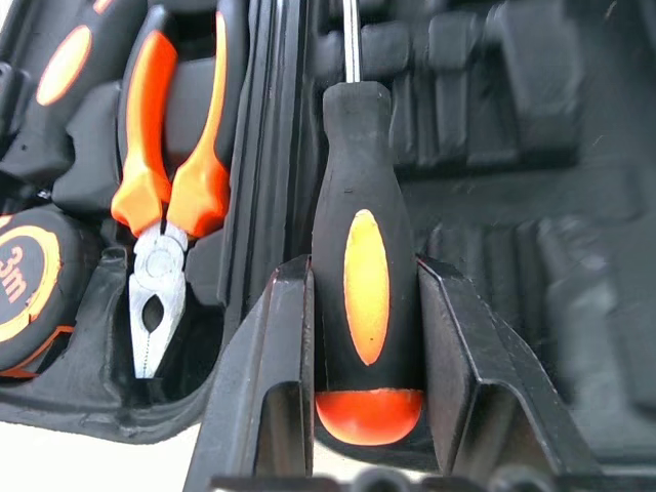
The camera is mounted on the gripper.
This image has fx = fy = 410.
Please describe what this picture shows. A gripper's dark jaws are positioned around the black and orange handle of a tool with a metal shaft, above a black molded tool case that also holds orange-handled pliers and a tape measure.
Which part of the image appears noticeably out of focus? The right side.
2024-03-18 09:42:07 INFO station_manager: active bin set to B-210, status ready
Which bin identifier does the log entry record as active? The log entry records B-210 as the active bin.
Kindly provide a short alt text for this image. Robot gripper at a tool handle over an open black toolbox.
Tell me the distance from the viewpoint to pixel x=595, y=439. 8.8 cm
how far is pixel x=390, y=25 from the screwdriver @ x=363, y=272 in real life 10.3 cm
